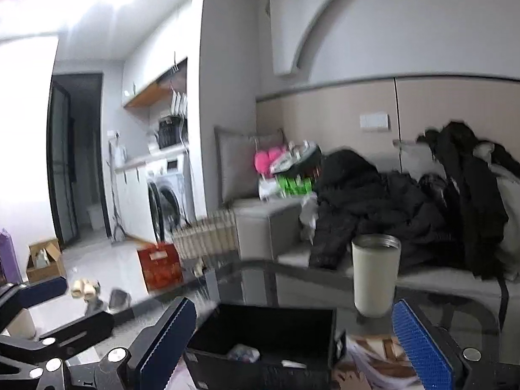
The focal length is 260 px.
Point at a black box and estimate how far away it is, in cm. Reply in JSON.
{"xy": [300, 335], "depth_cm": 35.5}
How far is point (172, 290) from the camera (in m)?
0.573
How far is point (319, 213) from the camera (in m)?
1.115
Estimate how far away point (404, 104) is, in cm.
123.1
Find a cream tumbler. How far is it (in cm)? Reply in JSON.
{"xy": [375, 253], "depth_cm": 39.2}
